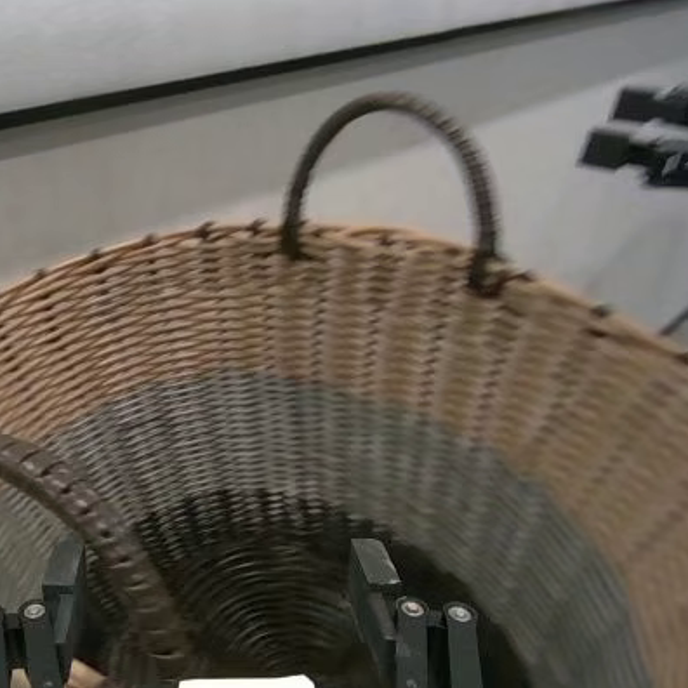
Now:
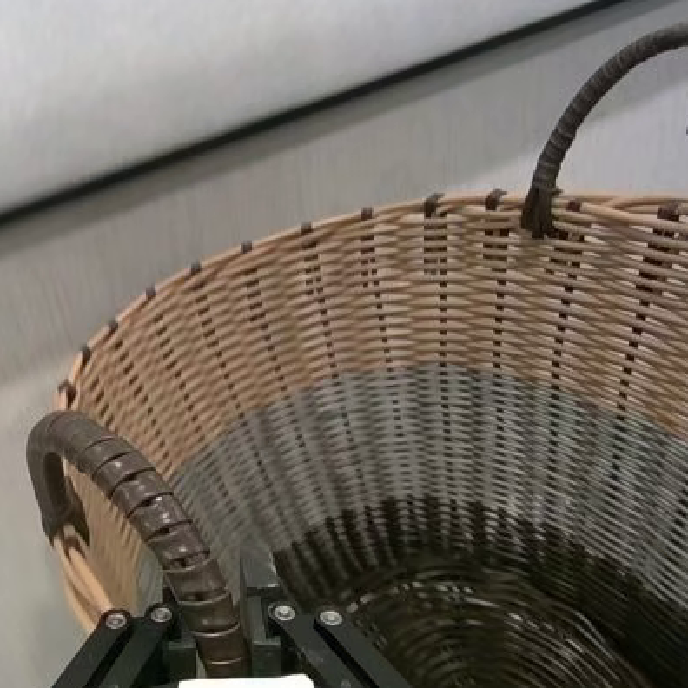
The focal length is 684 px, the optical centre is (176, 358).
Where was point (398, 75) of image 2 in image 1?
[227, 76]
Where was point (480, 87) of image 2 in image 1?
[304, 101]
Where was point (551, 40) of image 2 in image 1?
[369, 68]
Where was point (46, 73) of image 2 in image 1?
out of view
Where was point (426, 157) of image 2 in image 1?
[251, 159]
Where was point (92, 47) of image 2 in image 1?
out of view
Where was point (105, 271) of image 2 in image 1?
out of view
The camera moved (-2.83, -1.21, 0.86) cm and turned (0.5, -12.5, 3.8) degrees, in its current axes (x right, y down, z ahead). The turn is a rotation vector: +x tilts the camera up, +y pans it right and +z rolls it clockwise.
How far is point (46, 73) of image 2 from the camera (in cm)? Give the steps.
Match in image 1: out of view, so can't triangulate
Depth by eye ≈ 41.9 cm
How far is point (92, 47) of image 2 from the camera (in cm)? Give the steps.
Match in image 1: out of view, so can't triangulate
Depth by eye ≈ 42.7 cm
